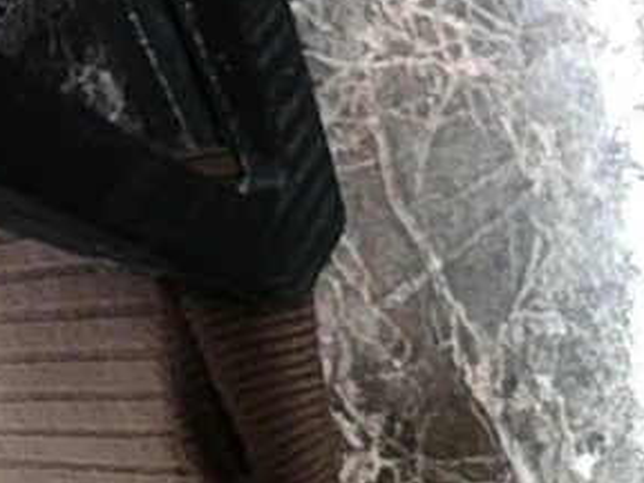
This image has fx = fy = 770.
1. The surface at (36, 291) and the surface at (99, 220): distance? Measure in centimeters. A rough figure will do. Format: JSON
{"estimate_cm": 5}
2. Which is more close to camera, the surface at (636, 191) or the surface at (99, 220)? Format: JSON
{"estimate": "surface at (99, 220)"}
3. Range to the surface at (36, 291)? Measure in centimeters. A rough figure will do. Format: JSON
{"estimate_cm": 11}
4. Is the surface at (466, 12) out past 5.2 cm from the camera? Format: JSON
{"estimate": true}
